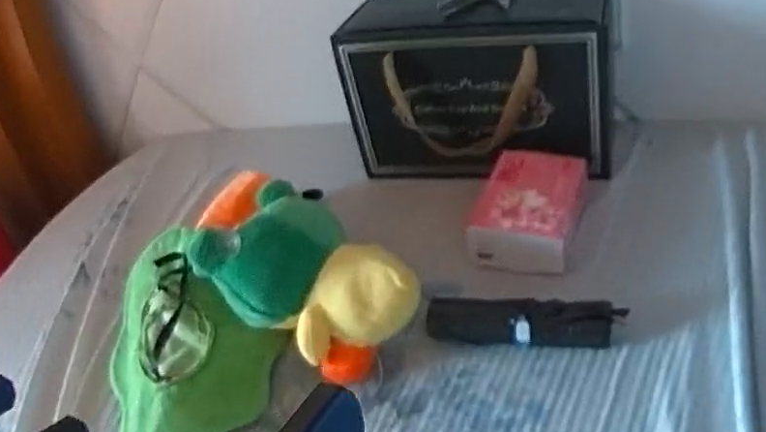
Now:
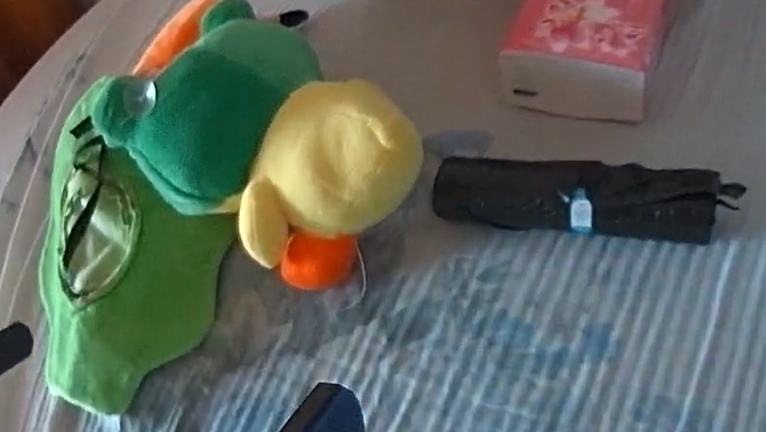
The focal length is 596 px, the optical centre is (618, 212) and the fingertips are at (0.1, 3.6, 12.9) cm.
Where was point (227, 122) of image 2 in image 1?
[291, 266]
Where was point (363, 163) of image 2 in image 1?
[384, 297]
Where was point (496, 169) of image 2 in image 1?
[467, 305]
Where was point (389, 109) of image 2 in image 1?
[399, 264]
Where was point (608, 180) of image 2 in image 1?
[539, 309]
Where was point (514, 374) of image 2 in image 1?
out of view
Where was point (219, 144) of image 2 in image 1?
[284, 280]
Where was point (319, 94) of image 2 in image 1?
[353, 251]
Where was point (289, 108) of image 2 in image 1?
[334, 260]
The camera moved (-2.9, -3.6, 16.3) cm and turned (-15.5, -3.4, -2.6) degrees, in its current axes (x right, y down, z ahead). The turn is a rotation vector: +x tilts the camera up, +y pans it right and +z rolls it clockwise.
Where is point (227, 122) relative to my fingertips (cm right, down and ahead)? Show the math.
Match in image 1: (291, 266)
Lens distortion: too large to triangulate
Depth ≈ 24.7 cm
Right of the camera ≈ -19.4 cm
Down from the camera ≈ -4.5 cm
From the fingertips = (right, down, depth) - fingertips = (-19.4, -4.5, 24.7) - (0.1, 3.6, 12.9) = (-19.5, -8.1, 11.8) cm
Between the fingers? no
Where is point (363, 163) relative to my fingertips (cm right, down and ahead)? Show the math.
Match in image 1: (384, 297)
Lens distortion: too large to triangulate
Depth ≈ 25.0 cm
Right of the camera ≈ -11.5 cm
Down from the camera ≈ -2.2 cm
From the fingertips = (right, down, depth) - fingertips = (-11.5, -2.2, 25.0) - (0.1, 3.6, 12.9) = (-11.6, -5.8, 12.1) cm
Between the fingers? no
